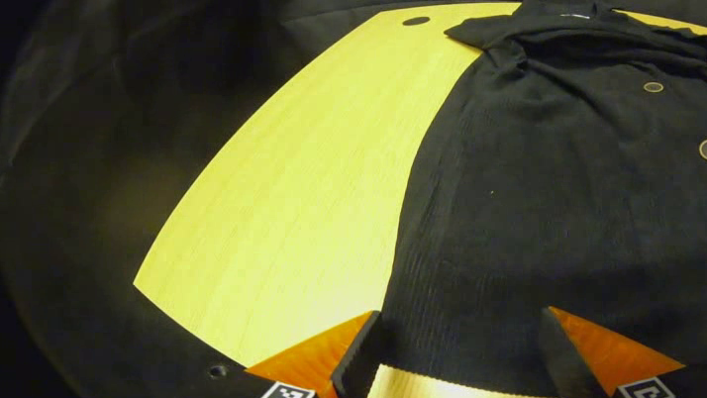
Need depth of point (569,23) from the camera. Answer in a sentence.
From the viewpoint of this photo, point (569,23) is 21.5 centimetres away.
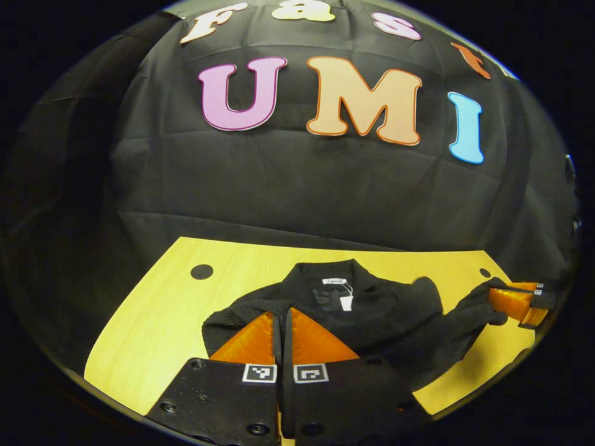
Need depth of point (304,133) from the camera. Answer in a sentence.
From the viewpoint of this photo, point (304,133) is 49.6 centimetres away.
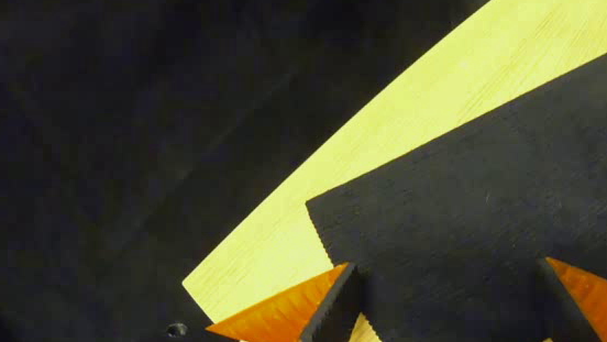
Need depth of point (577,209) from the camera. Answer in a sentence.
From the viewpoint of this photo, point (577,209) is 11.7 centimetres away.
